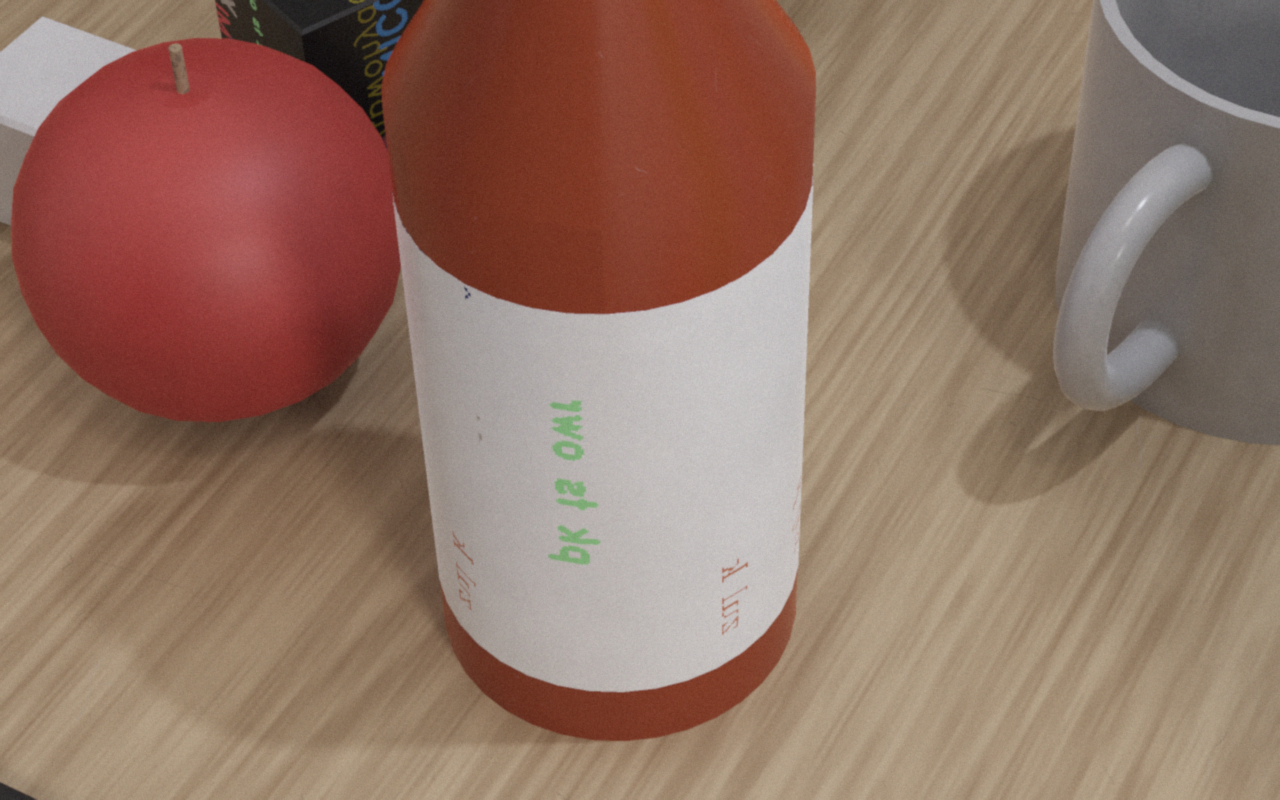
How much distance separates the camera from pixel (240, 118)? 47.3 centimetres
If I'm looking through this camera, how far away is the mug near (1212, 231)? 47.2 centimetres
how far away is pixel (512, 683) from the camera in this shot 45.4 centimetres
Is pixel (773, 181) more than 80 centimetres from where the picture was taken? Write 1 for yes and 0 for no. 0
